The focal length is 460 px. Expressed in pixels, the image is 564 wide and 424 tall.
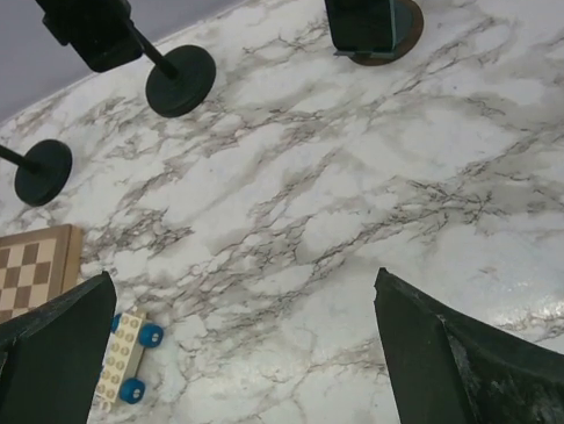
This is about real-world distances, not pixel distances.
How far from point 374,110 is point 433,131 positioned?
0.233ft

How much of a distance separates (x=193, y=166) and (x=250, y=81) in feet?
0.440

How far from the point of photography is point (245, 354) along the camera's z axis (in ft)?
1.558

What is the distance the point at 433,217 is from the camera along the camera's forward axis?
0.447 m

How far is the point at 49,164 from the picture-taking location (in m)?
0.693

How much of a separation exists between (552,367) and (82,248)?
638mm

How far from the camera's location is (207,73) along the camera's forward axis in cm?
62.1

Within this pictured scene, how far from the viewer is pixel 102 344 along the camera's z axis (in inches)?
5.43

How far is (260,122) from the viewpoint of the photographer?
1.879 ft

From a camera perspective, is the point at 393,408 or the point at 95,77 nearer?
the point at 393,408

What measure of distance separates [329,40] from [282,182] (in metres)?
0.195

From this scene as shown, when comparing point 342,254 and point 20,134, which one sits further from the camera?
point 20,134

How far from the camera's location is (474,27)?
19.72 inches

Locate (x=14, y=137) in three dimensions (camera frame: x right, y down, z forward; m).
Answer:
(-0.475, -0.132, 0.787)

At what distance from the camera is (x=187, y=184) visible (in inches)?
23.09

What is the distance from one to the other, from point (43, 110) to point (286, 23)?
1.500 ft

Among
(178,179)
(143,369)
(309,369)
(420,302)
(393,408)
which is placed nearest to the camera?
(420,302)

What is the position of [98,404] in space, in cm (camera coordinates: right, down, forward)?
(-21.5, 22.5, 51.2)

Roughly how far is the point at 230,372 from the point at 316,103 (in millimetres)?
321

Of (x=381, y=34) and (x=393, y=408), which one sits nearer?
(x=393, y=408)

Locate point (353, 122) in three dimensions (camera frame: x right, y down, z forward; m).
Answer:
(0.080, -0.100, 0.520)

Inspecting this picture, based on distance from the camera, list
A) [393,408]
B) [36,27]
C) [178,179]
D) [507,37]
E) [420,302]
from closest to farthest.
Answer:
[420,302]
[393,408]
[507,37]
[178,179]
[36,27]

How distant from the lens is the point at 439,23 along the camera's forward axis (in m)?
0.520
